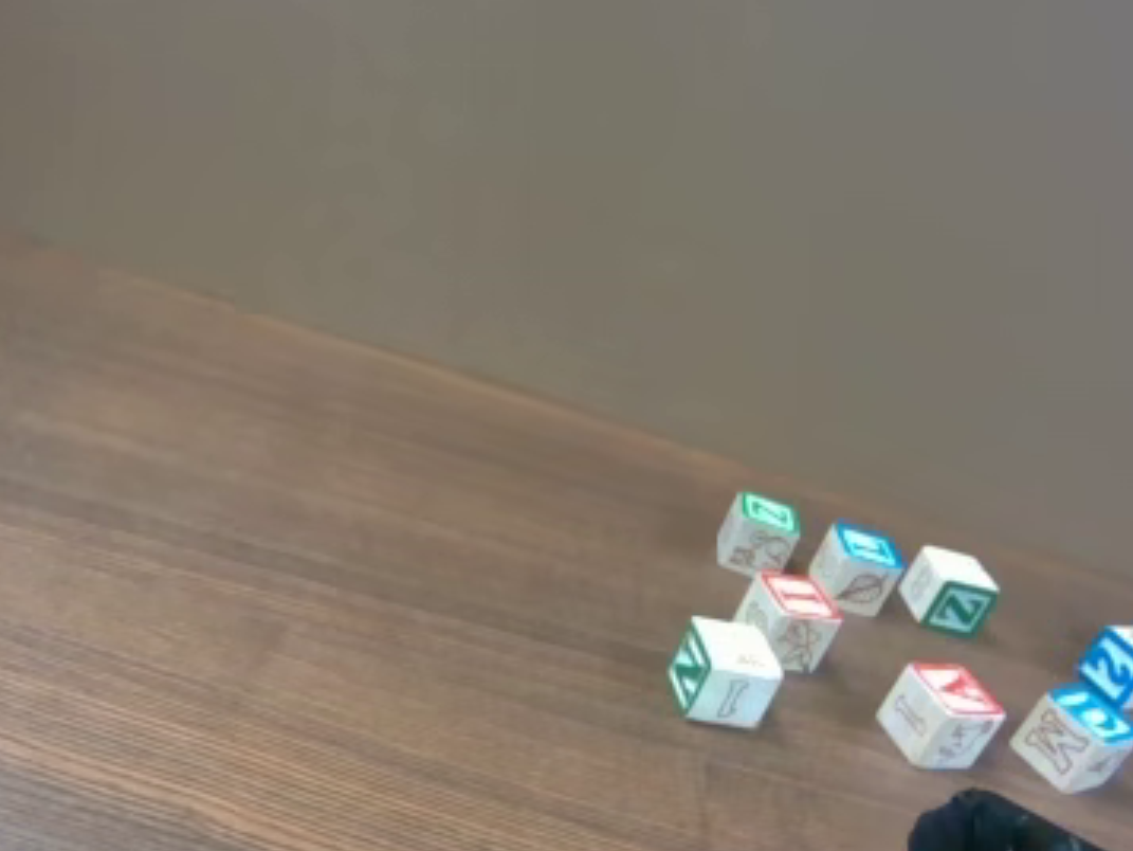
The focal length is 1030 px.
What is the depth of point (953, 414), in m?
0.603
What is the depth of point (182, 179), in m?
0.608
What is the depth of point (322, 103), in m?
0.577
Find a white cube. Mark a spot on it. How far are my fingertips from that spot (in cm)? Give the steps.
Where the fingertips would meet: at (432, 847), depth ≈ 9.5 cm
White cube: at (940, 716), depth ≈ 40.6 cm
Ahead = object depth − fingertip depth = 40.6 − 9.5 = 31.1 cm
Right of the fingertips ≈ 19.8 cm
Down from the fingertips ≈ 5.9 cm
Distance = √(ahead² + right² + down²) = √(31.1² + 19.8² + 5.9²) = 37.3 cm
